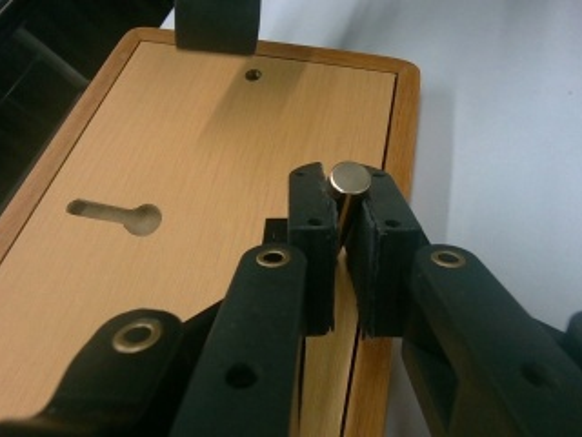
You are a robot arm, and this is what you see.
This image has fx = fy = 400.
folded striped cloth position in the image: Not visible.
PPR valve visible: No.
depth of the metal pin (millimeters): 93
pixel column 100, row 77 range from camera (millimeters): 152
